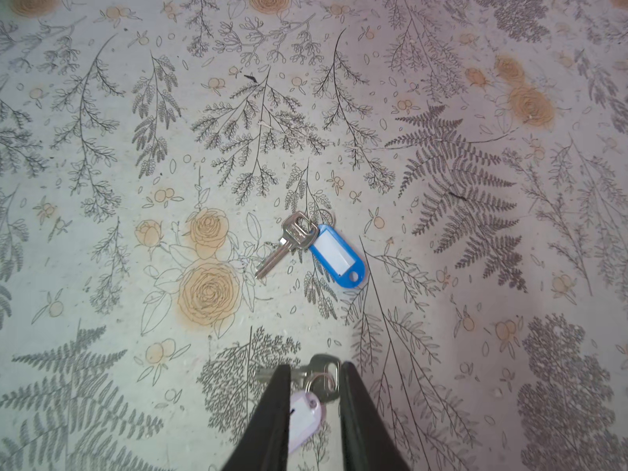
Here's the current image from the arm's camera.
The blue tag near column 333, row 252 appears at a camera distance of 18.3 cm.
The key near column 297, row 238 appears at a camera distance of 18.5 cm.
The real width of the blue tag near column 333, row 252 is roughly 2.2 cm.
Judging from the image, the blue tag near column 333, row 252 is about 4.2 cm long.
